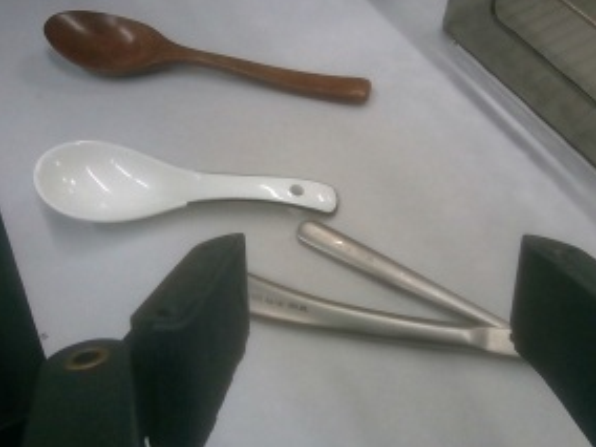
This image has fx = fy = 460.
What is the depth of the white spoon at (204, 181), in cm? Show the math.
Real size ≈ 12.1 cm
Edge pixels: (34, 181), (311, 181)
Apparent size = 311 − 34 = 277 px
Depth = focal length × real size / apparent size = 460 × 12.1 / 277 = 20.1 cm
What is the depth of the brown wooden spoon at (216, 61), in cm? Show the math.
Real size ≈ 18.0 cm
Edge pixels: (45, 33), (370, 87)
Apparent size = √((370 − 45)² + (87 − 33)²) = 329 px
Depth = focal length × real size / apparent size = 460 × 18.0 / 329 = 25.2 cm
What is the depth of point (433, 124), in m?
0.247
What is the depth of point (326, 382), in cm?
18.4
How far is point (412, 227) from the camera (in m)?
0.218
